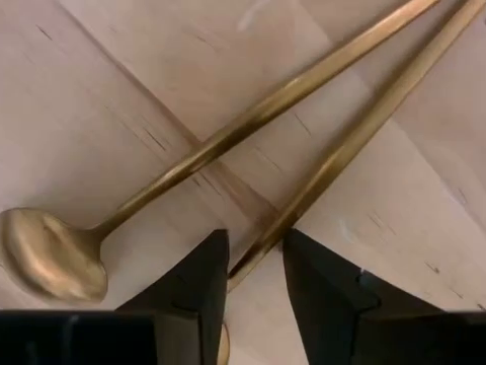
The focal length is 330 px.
Suppose a calibration error shifted a marker from the spoon located at (49, 249) to the thin handle located at (345, 146). In which direction is the shift, left or right?
right
Which side of the spoon located at (49, 249) do I put my fingers on to slide it farther from the gripper, right or left, in the camera view?
right
Imagine arms parked at each side of the frame. Which arm, right or left, would need to stretch more to reach the thin handle located at (345, 146)?
left
